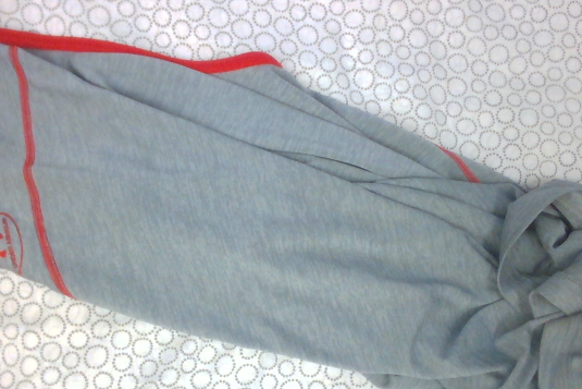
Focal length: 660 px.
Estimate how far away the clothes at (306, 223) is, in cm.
50.7
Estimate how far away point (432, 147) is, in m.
0.515
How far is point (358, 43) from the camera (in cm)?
53.5
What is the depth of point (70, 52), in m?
0.519
